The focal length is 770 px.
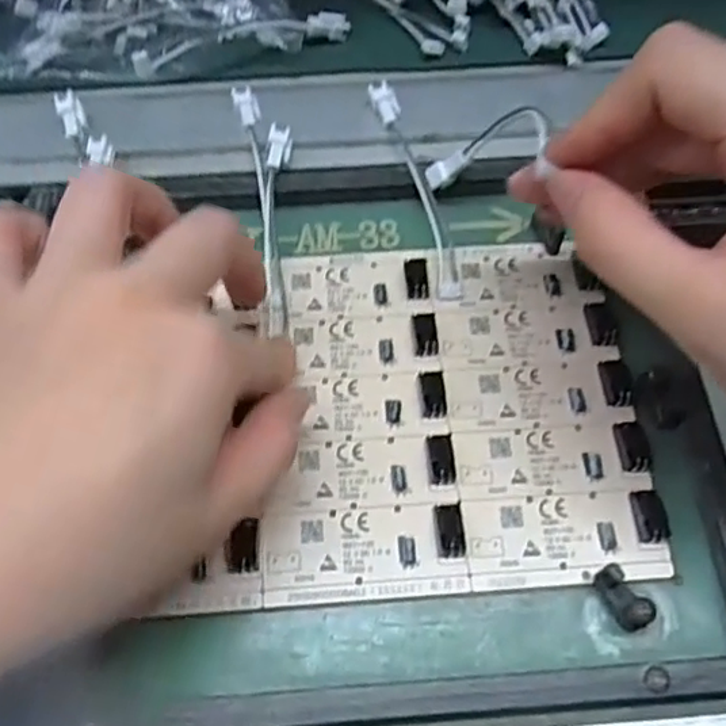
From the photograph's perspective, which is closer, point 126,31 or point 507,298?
point 507,298

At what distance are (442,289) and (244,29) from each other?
14.7 cm

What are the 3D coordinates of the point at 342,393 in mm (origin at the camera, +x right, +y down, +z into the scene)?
(-7, 11, 273)

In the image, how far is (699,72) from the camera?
18.3cm

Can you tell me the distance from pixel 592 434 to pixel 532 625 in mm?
68

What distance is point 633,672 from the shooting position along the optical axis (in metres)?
0.223

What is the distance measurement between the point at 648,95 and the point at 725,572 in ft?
0.477

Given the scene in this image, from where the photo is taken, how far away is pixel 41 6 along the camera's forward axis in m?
0.337

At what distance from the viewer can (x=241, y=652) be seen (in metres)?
0.235

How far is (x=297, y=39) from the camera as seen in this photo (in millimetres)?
335

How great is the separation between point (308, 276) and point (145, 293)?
111 mm

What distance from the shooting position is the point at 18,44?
33.2cm

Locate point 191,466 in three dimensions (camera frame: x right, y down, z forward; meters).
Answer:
(-0.040, 0.024, 0.182)

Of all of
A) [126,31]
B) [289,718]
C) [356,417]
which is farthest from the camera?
[126,31]

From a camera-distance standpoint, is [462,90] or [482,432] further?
[462,90]

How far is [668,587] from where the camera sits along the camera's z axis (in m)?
0.245

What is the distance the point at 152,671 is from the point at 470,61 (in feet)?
0.914

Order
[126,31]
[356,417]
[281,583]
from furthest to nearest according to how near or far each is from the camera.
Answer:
[126,31] > [356,417] > [281,583]

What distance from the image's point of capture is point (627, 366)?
10.86 inches

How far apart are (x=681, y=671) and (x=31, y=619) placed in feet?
0.574

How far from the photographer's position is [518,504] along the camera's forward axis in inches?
10.05

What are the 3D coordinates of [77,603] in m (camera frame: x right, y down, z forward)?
(-0.065, 0.054, 0.175)

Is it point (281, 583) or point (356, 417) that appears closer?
point (281, 583)
